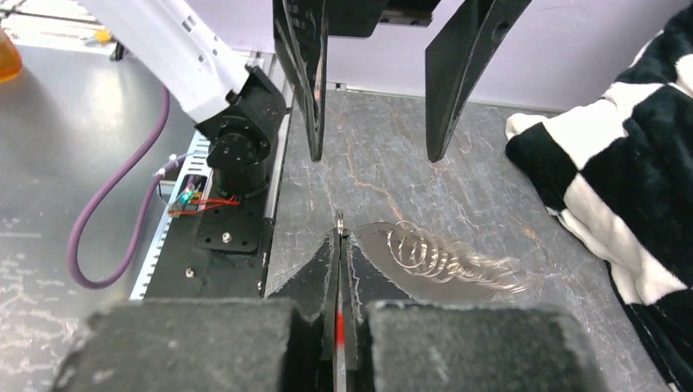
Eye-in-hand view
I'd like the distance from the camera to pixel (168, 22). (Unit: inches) approx. 11.1 inches
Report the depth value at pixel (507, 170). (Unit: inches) approx. 21.1 inches
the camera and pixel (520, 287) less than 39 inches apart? yes
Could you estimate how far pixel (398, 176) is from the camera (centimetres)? approx. 50.0 centimetres
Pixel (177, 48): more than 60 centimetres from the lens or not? no
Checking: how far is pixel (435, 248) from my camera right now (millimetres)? approx. 434 millimetres
